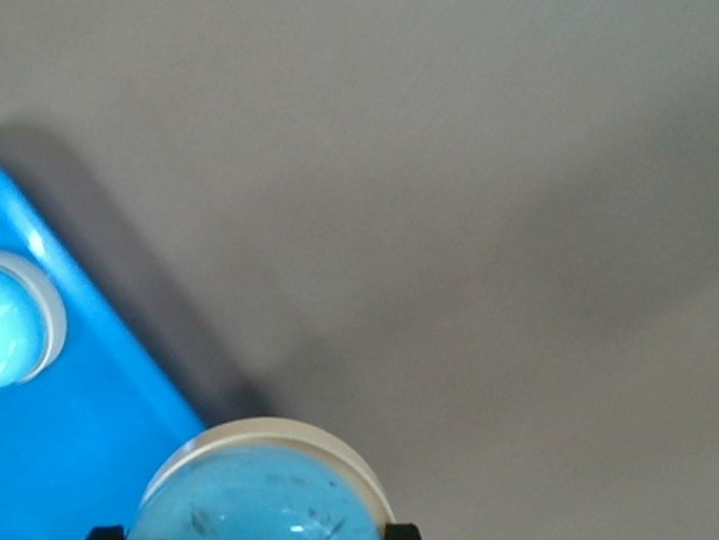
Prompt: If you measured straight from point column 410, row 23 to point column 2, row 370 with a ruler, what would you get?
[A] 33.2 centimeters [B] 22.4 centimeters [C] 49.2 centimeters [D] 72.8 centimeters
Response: [B] 22.4 centimeters

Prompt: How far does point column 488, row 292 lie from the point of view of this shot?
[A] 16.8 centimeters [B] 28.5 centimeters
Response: [B] 28.5 centimeters

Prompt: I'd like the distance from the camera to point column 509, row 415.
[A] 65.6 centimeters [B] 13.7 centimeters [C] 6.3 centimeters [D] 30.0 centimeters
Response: [D] 30.0 centimeters

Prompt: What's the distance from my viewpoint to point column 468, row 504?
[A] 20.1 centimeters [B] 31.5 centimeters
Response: [B] 31.5 centimeters

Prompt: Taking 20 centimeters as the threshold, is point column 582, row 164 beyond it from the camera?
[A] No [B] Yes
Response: [B] Yes

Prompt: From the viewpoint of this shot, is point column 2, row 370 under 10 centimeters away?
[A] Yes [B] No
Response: [B] No

